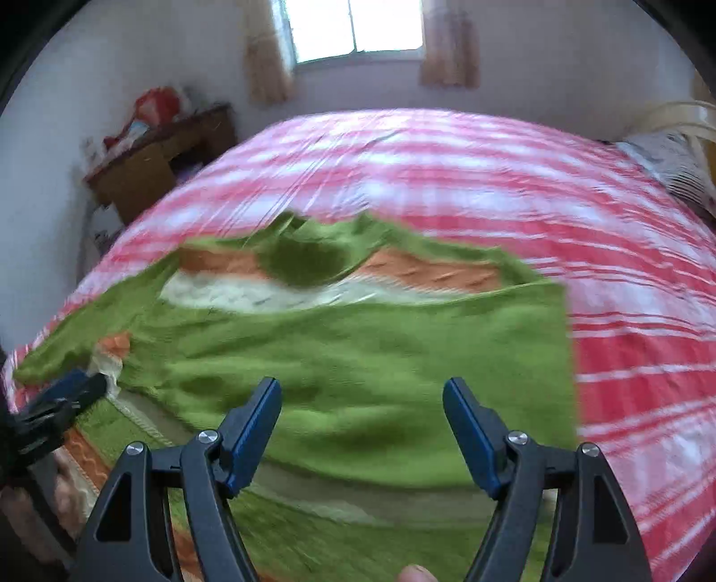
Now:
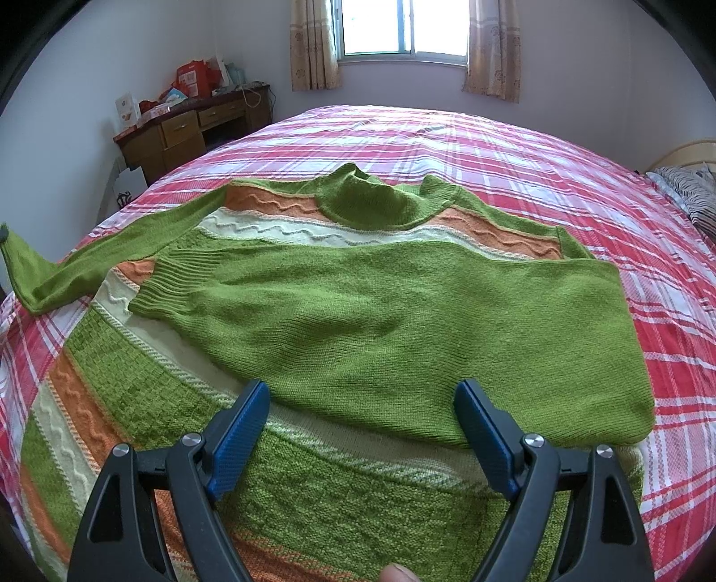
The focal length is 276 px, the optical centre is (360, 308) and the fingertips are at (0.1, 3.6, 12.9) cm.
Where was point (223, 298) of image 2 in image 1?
[183, 376]
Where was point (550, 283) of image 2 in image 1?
[480, 321]
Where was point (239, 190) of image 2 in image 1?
[190, 254]
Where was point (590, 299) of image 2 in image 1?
[522, 332]
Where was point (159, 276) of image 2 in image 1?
[134, 352]
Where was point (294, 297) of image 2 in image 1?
[235, 372]
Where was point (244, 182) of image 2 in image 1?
[193, 246]
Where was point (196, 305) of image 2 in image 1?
[165, 384]
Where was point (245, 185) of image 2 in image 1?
[194, 248]
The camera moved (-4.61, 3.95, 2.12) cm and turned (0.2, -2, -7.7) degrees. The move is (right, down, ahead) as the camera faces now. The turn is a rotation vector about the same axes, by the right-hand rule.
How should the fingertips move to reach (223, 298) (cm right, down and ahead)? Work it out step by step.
Same point in image 1: (183, 376)
Lens distortion: too large to triangulate
Depth ≈ 14.8 cm
Right of the camera ≈ -8.1 cm
Down from the camera ≈ -0.6 cm
From the fingertips = (right, down, depth) − fingertips = (-8.1, -0.6, 14.8) − (0.1, 3.6, 12.9) = (-8.2, -4.2, 1.9) cm
Between the fingers? no
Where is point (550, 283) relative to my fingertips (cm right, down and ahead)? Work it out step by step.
Same point in image 1: (480, 321)
Lens distortion: too large to triangulate
Depth ≈ 15.8 cm
Right of the camera ≈ 13.2 cm
Down from the camera ≈ -1.8 cm
From the fingertips = (right, down, depth) − fingertips = (13.2, -1.8, 15.8) − (0.1, 3.6, 12.9) = (13.1, -5.4, 2.9) cm
Between the fingers? no
